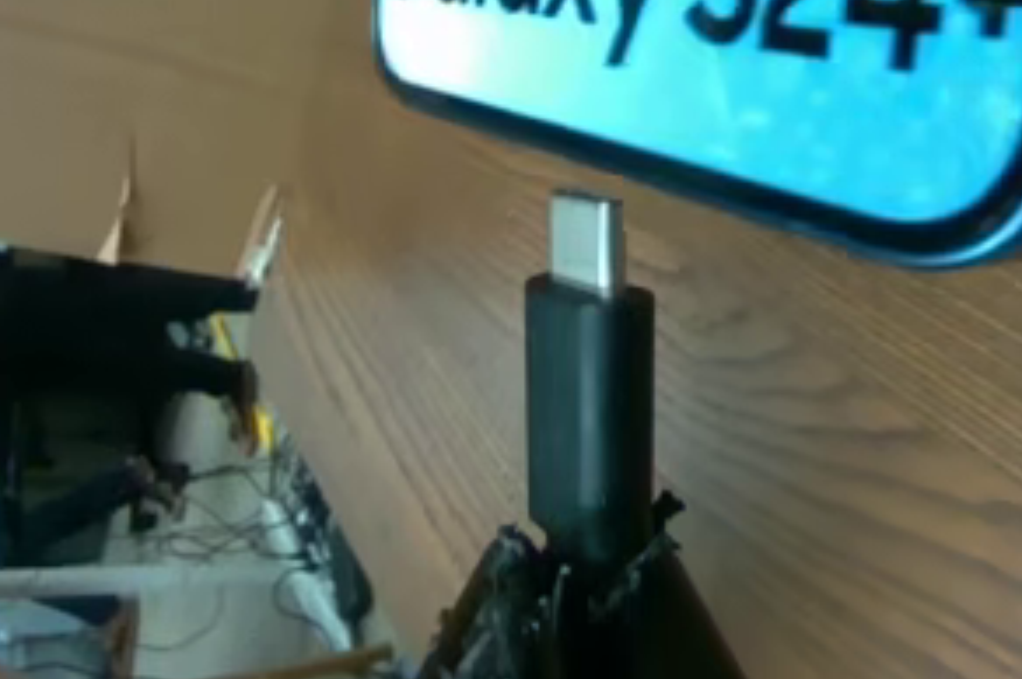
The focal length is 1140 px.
Tell me how long the charger is, end to end. Give it in centimetres. Answer in a sentence.
Answer: I'd guess 2.7 centimeters.
How far does the camera sit from the charger, in centimetres? Answer in a sentence.
Answer: That's 8.7 centimeters.
